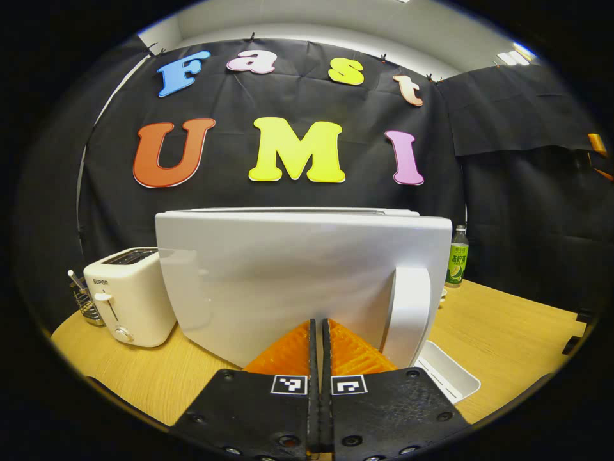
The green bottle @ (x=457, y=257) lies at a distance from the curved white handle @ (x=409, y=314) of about 49.0cm.
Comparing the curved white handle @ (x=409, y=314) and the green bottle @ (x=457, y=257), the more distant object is the green bottle.
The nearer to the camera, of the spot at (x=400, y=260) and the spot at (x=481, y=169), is the spot at (x=400, y=260).
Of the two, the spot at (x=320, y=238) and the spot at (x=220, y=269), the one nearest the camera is the spot at (x=320, y=238).
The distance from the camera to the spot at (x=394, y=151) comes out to 74.1cm.
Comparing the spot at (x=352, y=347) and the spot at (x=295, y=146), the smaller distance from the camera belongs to the spot at (x=352, y=347).
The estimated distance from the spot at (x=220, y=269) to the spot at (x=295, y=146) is 61.5cm.
